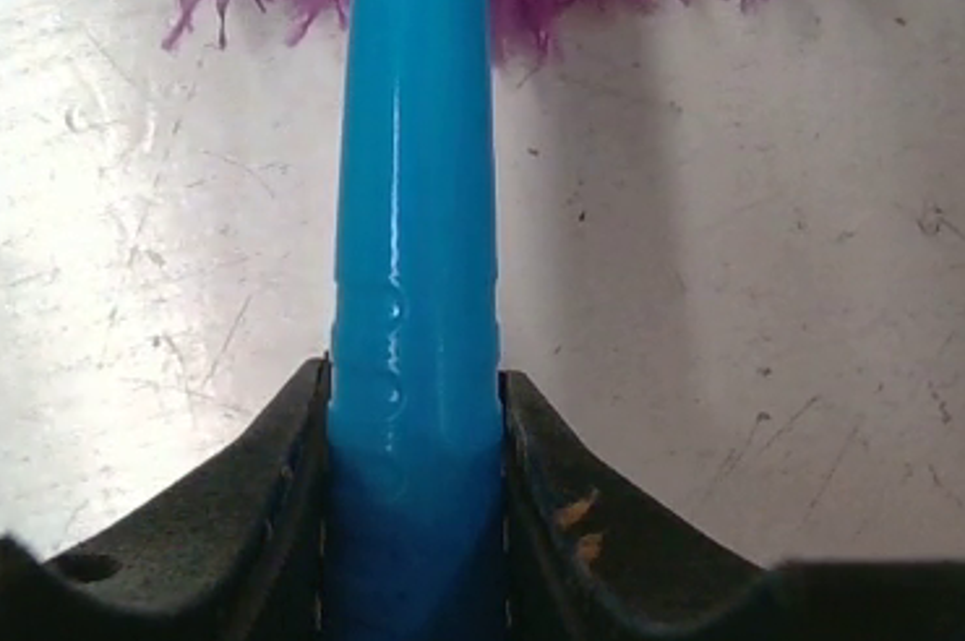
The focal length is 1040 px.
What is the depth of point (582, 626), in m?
0.064
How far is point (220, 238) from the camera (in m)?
0.173
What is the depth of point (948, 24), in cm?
16.7
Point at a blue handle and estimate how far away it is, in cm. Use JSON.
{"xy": [413, 569], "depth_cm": 10.4}
